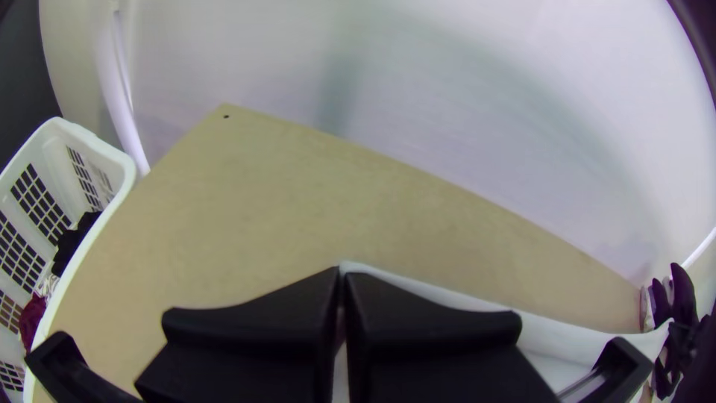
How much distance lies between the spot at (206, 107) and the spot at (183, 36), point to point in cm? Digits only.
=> 14.7
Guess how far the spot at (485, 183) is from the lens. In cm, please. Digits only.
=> 36.8
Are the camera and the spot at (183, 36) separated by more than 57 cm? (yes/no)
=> no
